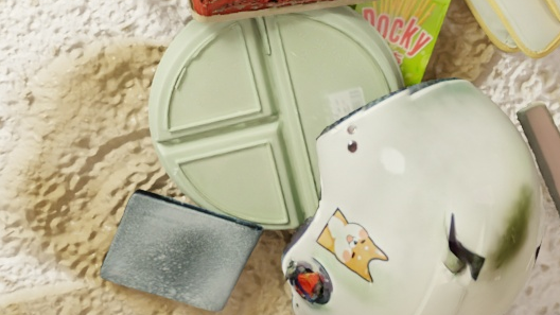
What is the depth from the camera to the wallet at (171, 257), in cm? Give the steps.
Opposite edges: (115, 232), (241, 273)
True size across the line of sight ≈ 11.7 cm
Size in the image = sqrt((241 - 115)^2 + (273 - 232)^2) = 133 px
Focal length ≈ 970 px
Distance from the camera = focal length * true size / size in the image = 970 * 11.7 / 133 = 85.3 cm
